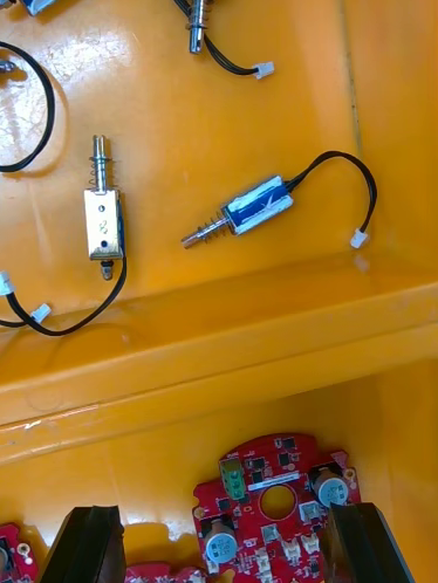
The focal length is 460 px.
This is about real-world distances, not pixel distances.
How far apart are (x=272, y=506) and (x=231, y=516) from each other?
23mm

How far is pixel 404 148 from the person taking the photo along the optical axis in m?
0.184

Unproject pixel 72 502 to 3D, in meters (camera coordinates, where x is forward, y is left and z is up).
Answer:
(0.237, 0.077, -0.110)

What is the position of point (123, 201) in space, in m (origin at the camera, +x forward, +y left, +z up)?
(0.209, 0.043, 0.040)

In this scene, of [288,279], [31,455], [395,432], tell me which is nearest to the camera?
[31,455]

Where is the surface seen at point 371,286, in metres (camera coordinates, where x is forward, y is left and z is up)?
(0.176, -0.059, 0.002)

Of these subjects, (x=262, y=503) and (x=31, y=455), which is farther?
(x=262, y=503)

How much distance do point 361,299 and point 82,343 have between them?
107mm

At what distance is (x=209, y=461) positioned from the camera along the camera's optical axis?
0.795ft

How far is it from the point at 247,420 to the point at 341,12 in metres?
0.199

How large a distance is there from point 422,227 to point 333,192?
51mm

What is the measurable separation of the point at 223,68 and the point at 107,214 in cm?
8.2

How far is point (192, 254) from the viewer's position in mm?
218

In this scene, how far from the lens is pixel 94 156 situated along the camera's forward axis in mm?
198

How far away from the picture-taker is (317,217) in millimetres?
221

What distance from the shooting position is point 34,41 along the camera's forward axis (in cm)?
19.3

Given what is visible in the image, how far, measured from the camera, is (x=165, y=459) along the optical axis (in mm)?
239

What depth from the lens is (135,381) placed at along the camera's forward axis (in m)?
0.160

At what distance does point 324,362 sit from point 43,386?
0.326 ft

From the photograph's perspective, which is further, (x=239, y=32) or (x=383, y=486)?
(x=383, y=486)

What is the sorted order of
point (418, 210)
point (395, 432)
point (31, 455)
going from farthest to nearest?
point (395, 432)
point (418, 210)
point (31, 455)

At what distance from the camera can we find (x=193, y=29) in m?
0.187

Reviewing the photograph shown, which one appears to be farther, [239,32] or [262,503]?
[262,503]
